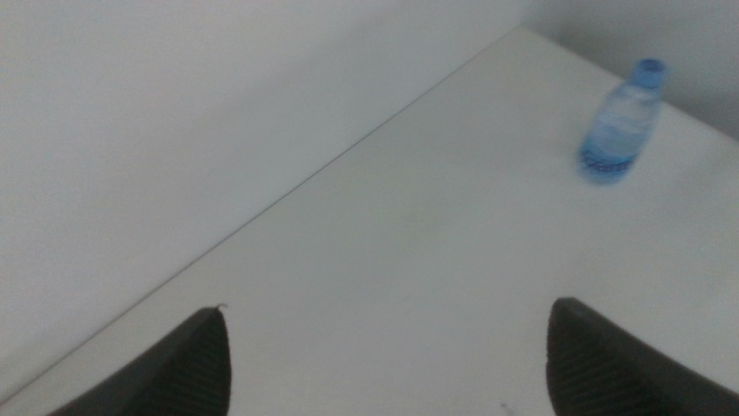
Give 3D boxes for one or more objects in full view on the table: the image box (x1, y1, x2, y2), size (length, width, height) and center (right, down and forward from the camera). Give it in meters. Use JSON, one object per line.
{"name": "blue plastic bottle", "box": [578, 59, 666, 184], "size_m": [0.057, 0.038, 0.165], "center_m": [0.276, -0.084, 0.586]}

